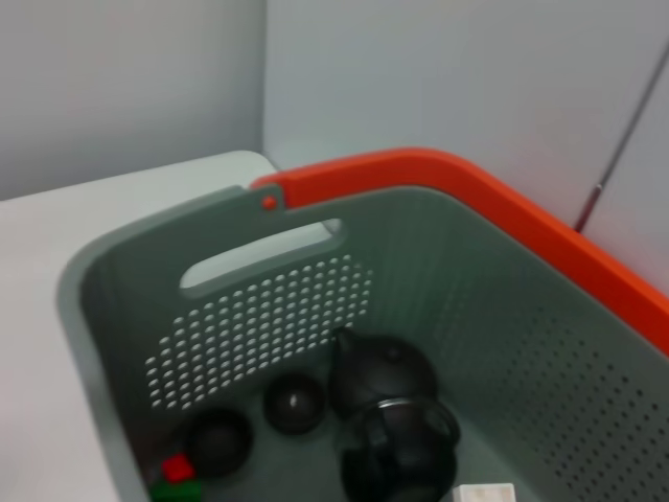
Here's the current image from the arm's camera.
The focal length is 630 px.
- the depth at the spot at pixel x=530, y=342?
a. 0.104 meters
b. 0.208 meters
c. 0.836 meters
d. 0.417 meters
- d. 0.417 meters
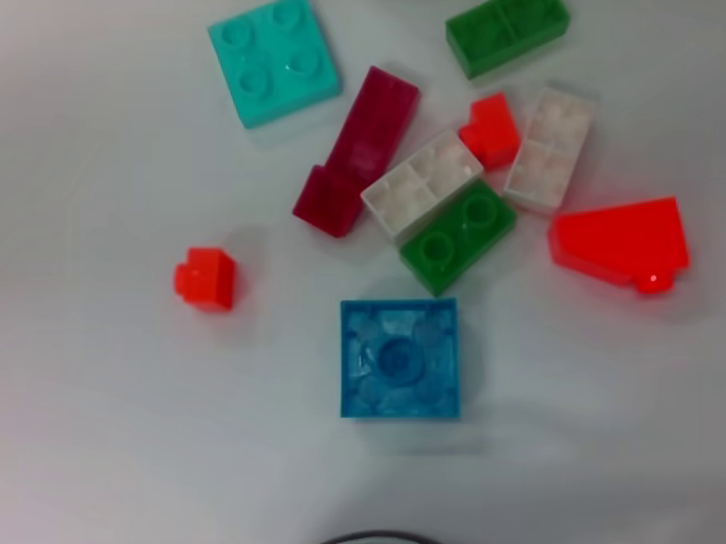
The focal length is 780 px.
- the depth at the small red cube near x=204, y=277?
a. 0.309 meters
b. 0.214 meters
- b. 0.214 meters
